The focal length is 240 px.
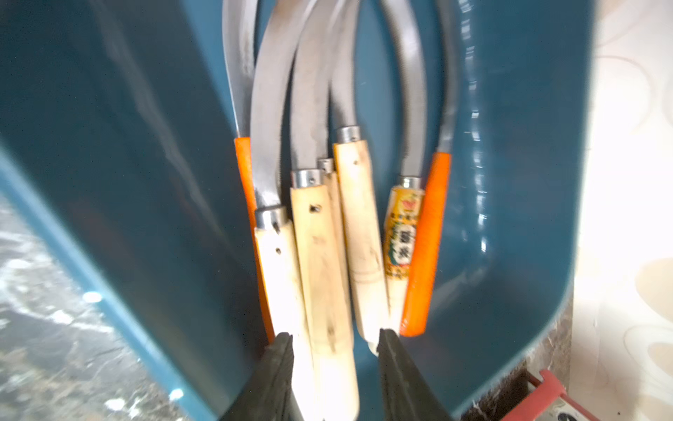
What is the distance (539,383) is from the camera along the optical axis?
0.33 metres

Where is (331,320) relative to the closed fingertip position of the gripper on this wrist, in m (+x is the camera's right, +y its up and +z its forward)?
(-0.003, -0.004, 0.030)

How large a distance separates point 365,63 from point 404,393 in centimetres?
16.0

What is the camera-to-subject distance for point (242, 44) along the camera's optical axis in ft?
0.40

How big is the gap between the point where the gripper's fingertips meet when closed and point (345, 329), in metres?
0.04

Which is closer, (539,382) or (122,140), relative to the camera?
(122,140)

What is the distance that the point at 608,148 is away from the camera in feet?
0.96

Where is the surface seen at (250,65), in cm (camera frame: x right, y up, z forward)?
(-4.5, 7.1, 12.4)

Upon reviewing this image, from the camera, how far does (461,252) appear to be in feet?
0.73

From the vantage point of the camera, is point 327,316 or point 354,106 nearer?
point 327,316

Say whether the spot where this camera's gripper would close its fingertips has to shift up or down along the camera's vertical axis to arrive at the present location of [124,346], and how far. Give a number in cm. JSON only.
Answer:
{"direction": "down", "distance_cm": 2.6}

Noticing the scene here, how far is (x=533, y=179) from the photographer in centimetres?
17.6

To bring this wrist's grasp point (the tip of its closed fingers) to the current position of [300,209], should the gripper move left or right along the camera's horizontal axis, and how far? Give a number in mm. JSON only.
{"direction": "left", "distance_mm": 18}

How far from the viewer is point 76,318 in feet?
0.42

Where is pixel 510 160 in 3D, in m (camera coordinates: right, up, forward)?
(0.136, 0.036, 0.183)

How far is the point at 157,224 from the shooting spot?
0.327 ft

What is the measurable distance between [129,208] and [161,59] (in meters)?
0.07

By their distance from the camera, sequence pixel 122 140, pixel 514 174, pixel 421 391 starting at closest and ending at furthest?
pixel 421 391, pixel 122 140, pixel 514 174

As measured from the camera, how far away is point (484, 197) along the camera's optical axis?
0.21m

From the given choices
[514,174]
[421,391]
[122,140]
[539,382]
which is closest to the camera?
[421,391]

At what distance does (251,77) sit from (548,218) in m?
0.23

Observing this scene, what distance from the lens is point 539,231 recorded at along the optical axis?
18.6cm

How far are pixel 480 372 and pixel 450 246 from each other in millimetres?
91

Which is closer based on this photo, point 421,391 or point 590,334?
point 421,391

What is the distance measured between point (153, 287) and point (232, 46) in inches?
4.35

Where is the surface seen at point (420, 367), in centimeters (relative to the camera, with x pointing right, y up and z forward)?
(6.8, -11.8, 18.9)
